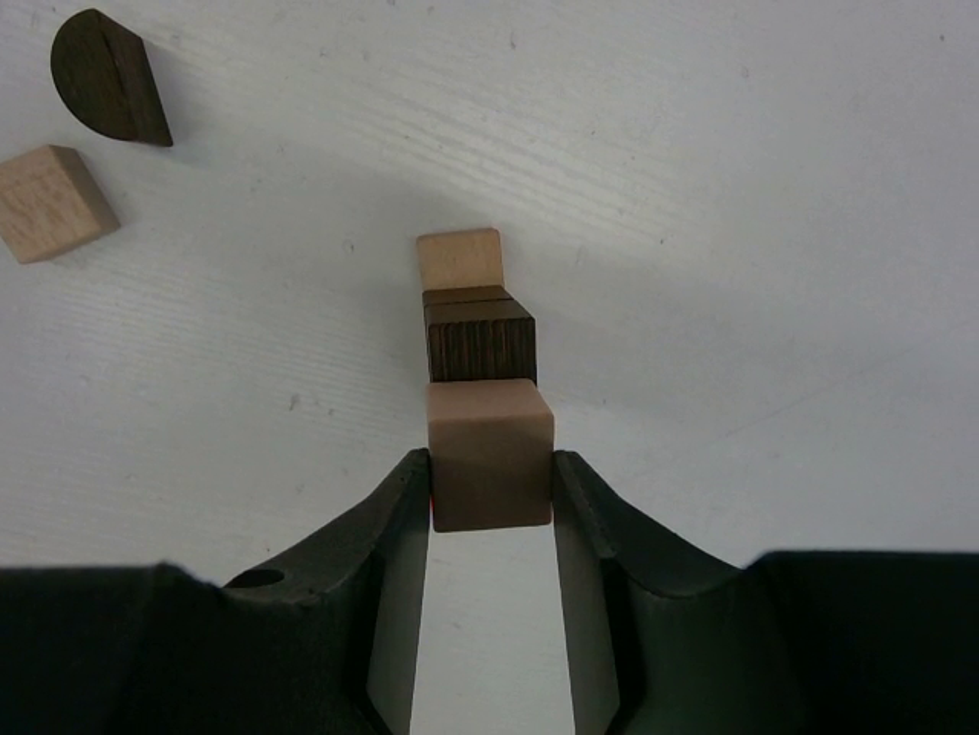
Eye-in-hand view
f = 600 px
Q: How far is the dark block @ (478,339) from my fingertips? Give it in m. Number only.
A: 0.032
Q: Can you tell me the distance from the gripper's fingers to the tan cube @ (490,454)? Give it in m. Number only.
A: 0.013
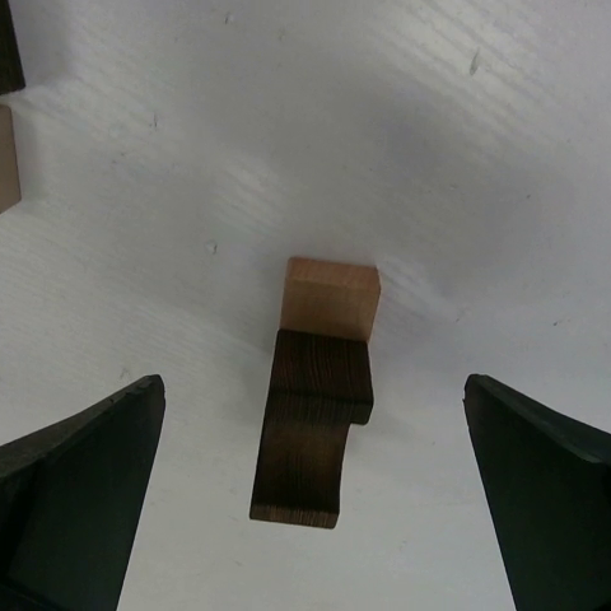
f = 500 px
Q: How far is the wood block tower @ (315,420) from my fingertips? Give it in m. Number only.
A: 0.014
Q: Can you tell me the distance from the gripper's fingers to the pale tan block @ (334,295)? Give it in m. Number only.
A: 0.024
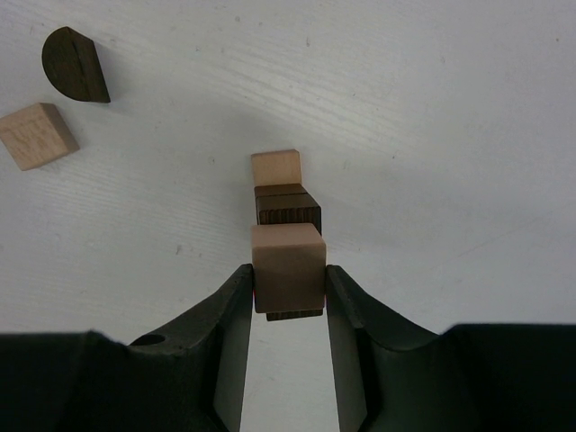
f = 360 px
Q: How far is the pale cube @ (288,257) from my fingertips? Give it in m. Number only.
A: 0.012
Q: Can you tell me the distance from the gripper's fingers to the wood block tower @ (286,207)? Give it in m. Number only.
A: 0.031
